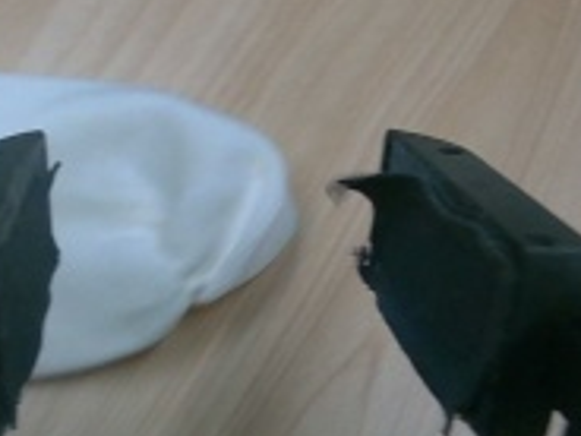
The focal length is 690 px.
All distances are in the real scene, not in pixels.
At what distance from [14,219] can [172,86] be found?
10.6 cm

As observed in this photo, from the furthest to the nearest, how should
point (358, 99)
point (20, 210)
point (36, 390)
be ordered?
point (358, 99) → point (36, 390) → point (20, 210)

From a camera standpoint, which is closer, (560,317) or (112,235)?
(560,317)

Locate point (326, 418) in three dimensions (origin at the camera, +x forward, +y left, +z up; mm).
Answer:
(143, -7, -40)

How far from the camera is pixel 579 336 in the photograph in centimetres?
8.4

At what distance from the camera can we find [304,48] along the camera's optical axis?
0.189 meters

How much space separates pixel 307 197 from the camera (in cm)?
16.7

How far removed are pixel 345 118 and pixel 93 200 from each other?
0.067 m

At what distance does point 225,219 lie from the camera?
0.162m

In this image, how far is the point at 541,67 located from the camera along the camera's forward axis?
192 mm

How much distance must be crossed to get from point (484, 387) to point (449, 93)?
11.4 centimetres

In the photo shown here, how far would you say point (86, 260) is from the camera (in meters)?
0.153

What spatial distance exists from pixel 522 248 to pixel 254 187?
0.305ft

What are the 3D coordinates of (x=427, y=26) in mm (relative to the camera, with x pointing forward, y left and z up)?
(196, -37, 53)

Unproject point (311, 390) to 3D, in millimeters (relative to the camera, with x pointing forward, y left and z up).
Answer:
(145, -4, -35)

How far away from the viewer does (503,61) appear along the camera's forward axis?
19.3 cm

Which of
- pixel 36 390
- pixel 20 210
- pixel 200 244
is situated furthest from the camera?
pixel 200 244

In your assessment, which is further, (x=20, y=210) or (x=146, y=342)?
(x=146, y=342)

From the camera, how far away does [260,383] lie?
0.144 metres

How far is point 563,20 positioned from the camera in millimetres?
201

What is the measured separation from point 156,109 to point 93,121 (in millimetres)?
16

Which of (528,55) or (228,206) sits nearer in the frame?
(228,206)
